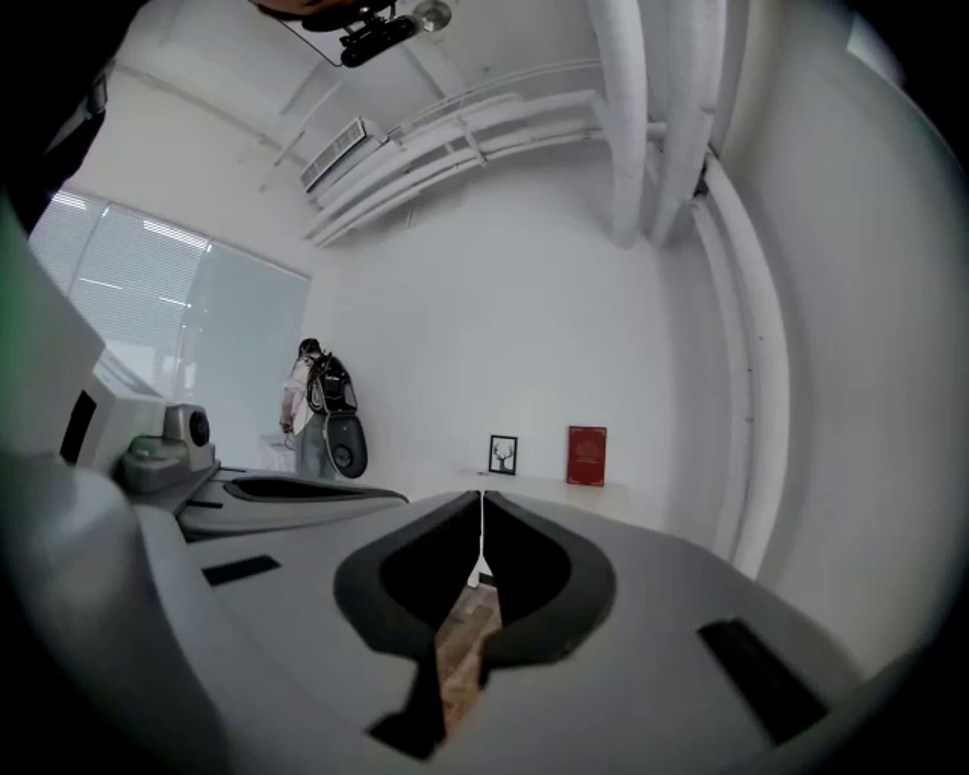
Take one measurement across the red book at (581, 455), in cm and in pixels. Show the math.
Actual span ≈ 16.4 cm
Edge pixels: (568, 455), (605, 457)
Apparent span = sqrt((605 - 568)^2 + (457 - 455)^2) = 37 px
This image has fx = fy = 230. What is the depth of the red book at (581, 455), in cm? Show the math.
Distance = focal length * actual span / apparent span = 230 * 16.4 / 37 = 101.9 cm
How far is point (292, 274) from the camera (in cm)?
177.8
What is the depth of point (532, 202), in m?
1.243
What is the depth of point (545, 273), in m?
1.164
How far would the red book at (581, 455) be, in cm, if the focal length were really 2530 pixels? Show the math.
Distance = focal length * actual span / apparent span = 2530 * 16.4 / 37 = 1121.4 cm
